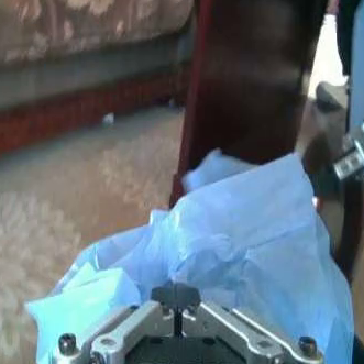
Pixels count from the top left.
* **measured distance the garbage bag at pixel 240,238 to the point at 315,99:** 1.71 m
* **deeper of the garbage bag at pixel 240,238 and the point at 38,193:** the point at 38,193
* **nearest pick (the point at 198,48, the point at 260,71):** the point at 198,48
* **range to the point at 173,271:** 0.22 m
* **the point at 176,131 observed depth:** 1.38 m
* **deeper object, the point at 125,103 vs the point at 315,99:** the point at 315,99
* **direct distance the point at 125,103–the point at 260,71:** 0.45 m
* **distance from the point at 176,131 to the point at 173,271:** 1.18 m
